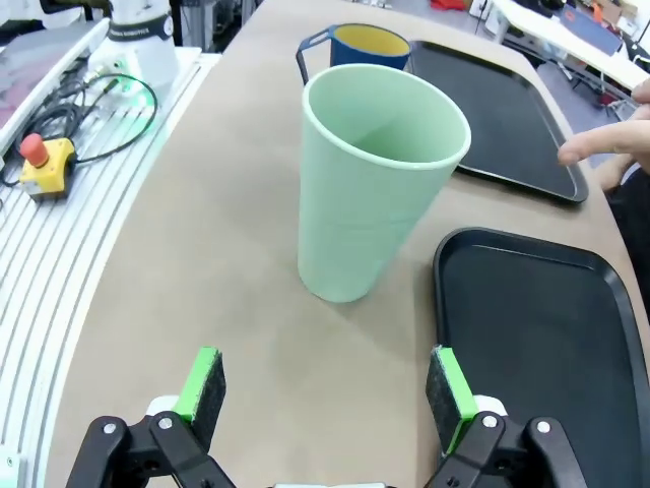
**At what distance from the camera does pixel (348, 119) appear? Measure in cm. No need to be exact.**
22 centimeters

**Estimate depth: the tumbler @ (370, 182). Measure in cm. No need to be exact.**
16 centimeters

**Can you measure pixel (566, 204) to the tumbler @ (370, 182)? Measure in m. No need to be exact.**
0.39 meters

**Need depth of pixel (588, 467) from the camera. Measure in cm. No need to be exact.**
22 centimeters

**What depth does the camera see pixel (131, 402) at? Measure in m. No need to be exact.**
0.22 meters

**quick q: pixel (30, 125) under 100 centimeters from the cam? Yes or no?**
Yes

